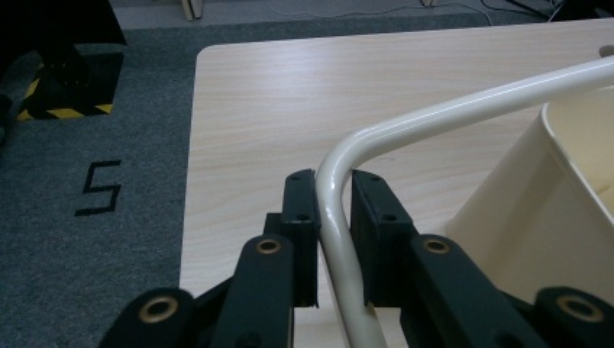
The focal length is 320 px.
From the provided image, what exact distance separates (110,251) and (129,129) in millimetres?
463

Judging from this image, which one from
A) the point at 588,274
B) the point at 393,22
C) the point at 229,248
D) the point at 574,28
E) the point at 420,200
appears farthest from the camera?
the point at 393,22

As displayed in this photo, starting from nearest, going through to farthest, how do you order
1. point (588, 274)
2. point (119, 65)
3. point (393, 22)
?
point (588, 274)
point (119, 65)
point (393, 22)

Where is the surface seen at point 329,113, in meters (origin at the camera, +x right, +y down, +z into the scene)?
(0.026, -0.068, 0.349)

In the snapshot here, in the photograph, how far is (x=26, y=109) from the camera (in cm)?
118.0

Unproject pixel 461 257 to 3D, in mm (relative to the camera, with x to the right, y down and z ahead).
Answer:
(32, 17, 65)

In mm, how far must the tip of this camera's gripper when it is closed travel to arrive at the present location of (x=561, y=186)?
116

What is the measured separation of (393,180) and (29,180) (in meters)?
1.224

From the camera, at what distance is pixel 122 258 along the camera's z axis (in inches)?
35.19

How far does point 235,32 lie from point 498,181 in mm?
1517

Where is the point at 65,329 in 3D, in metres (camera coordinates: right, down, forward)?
(-0.613, 0.395, 0.794)

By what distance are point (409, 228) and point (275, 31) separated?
1587 mm

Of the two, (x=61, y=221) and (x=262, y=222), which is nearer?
(x=262, y=222)

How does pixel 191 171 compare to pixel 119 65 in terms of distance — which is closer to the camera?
pixel 191 171

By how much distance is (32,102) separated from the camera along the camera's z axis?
47.15 inches

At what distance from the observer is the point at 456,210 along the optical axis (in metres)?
0.288

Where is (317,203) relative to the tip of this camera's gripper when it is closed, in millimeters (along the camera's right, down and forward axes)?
(-6, 1, -25)

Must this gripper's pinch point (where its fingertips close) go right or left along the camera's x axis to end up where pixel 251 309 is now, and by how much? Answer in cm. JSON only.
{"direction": "left", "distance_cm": 1.9}

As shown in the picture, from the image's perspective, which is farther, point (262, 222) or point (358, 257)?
point (262, 222)

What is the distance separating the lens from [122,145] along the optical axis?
3.619 ft

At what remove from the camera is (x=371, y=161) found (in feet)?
1.037

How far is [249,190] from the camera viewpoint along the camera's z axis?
0.296 meters

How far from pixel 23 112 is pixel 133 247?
0.766 meters

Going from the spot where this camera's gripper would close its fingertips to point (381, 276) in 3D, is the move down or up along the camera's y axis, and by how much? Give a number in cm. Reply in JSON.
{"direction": "down", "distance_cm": 1.7}

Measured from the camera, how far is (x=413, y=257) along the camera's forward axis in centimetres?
6.8

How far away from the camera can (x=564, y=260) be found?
0.496 ft

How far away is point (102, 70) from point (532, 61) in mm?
1479
